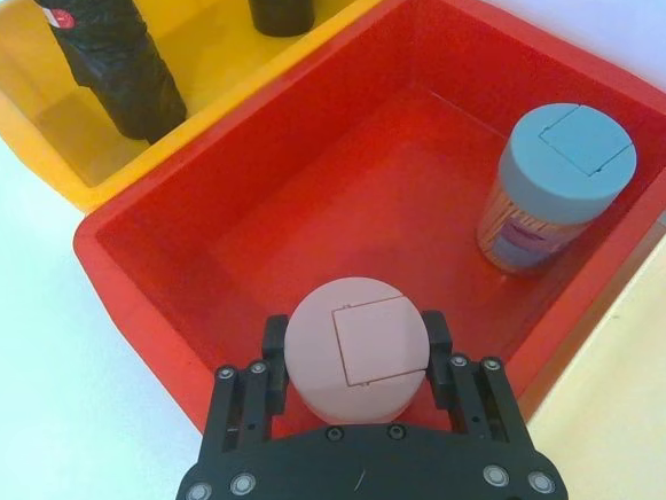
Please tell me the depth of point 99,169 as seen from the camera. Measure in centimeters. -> Close to 29.2 centimeters.
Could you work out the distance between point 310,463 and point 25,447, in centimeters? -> About 20.7 centimeters apart.
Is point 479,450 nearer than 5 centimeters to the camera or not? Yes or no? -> No
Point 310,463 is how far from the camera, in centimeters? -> I'd say 10.4 centimeters.
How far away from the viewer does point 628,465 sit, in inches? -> Depth: 8.0 inches.
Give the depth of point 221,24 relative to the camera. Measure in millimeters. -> About 346 millimeters.
